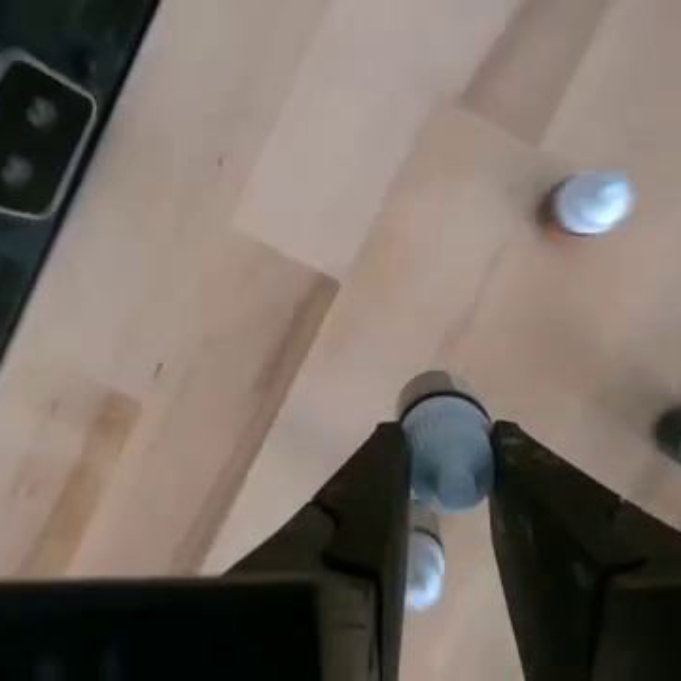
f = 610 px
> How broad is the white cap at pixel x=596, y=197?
The white cap at pixel x=596, y=197: about 0.9 inches.
